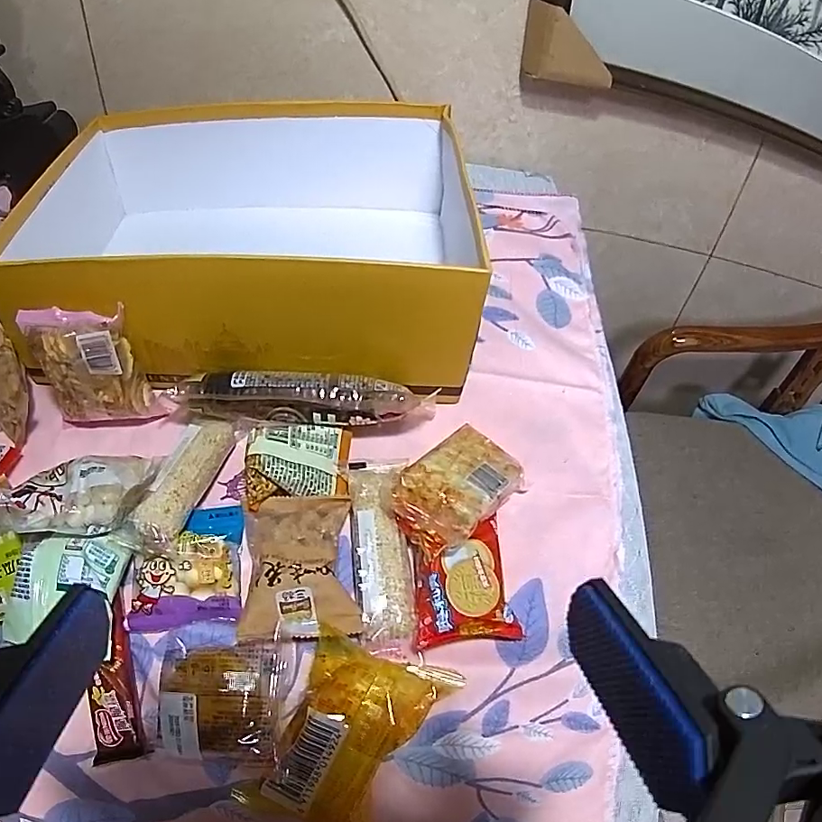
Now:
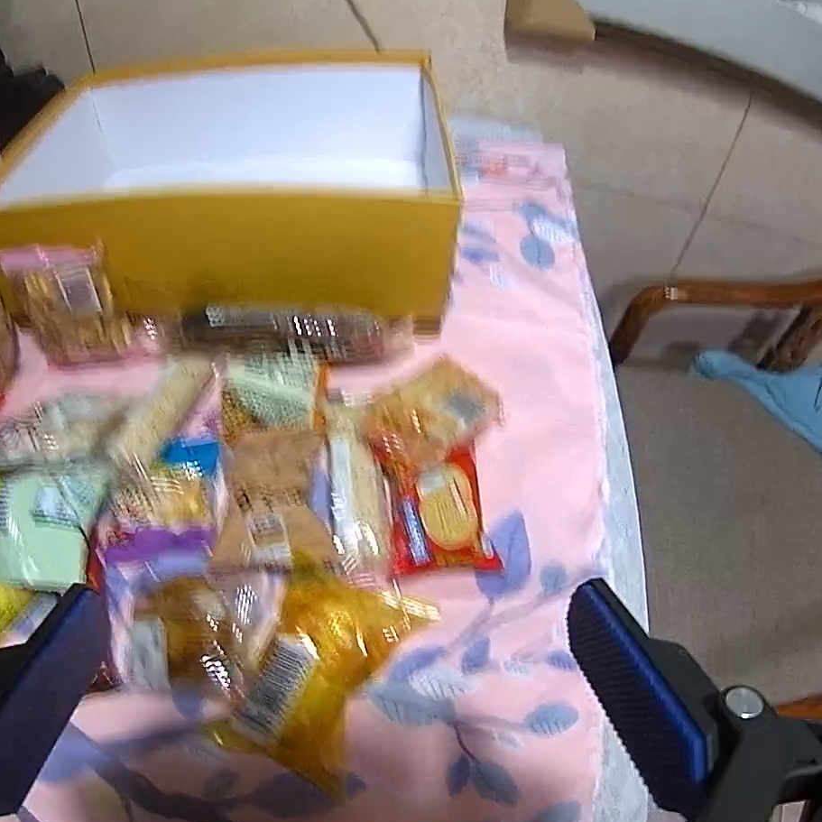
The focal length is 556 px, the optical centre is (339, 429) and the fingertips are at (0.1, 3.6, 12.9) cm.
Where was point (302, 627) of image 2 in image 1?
[332, 699]
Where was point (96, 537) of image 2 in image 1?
[120, 604]
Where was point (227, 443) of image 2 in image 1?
[252, 511]
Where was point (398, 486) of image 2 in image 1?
[422, 557]
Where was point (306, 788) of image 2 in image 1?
out of view
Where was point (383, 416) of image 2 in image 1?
[407, 487]
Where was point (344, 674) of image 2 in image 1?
[372, 743]
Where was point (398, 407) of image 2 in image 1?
[422, 478]
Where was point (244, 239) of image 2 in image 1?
[271, 308]
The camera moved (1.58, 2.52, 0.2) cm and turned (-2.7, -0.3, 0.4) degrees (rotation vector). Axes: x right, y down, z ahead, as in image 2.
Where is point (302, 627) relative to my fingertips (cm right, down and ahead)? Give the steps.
In image 1: (332, 699)
Lens distortion: too large to triangulate
Depth by eye ≈ 23.4 cm
Right of the camera ≈ -1.6 cm
Down from the camera ≈ 8.7 cm
From the fingertips = (right, down, depth) - fingertips = (-1.6, 8.7, 23.4) - (0.1, 3.6, 12.9) = (-1.7, 5.1, 10.5) cm
Between the fingers? no
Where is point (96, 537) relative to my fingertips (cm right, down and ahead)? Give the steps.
In image 1: (120, 604)
Lens distortion: too large to triangulate
Depth by eye ≈ 28.5 cm
Right of the camera ≈ -13.6 cm
Down from the camera ≈ 6.0 cm
From the fingertips = (right, down, depth) - fingertips = (-13.6, 6.0, 28.5) - (0.1, 3.6, 12.9) = (-13.7, 2.4, 15.6) cm
Between the fingers? no
